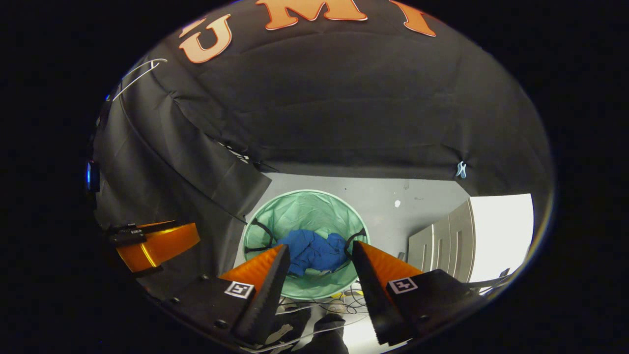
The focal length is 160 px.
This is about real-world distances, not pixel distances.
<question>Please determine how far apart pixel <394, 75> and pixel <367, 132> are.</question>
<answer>About 0.375 meters</answer>
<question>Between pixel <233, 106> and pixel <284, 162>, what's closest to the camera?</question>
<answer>Pixel <233, 106></answer>
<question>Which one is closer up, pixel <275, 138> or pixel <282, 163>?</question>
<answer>Pixel <275, 138></answer>
